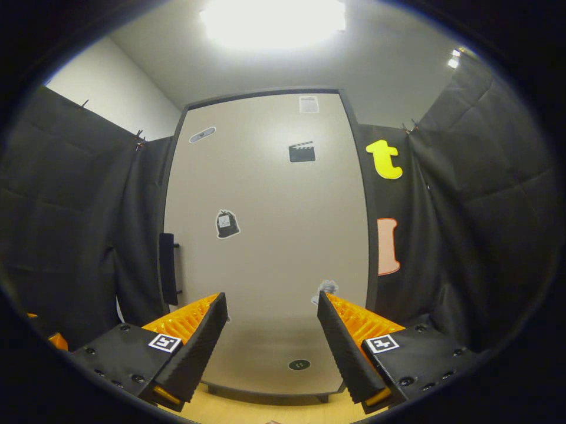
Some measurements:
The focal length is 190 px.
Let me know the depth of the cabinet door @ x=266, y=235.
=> 11.5 in
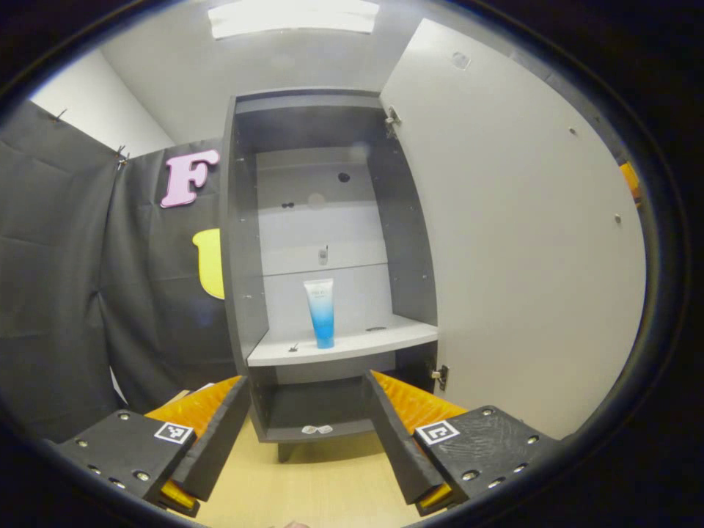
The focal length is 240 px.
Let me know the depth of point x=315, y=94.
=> 16.7 in
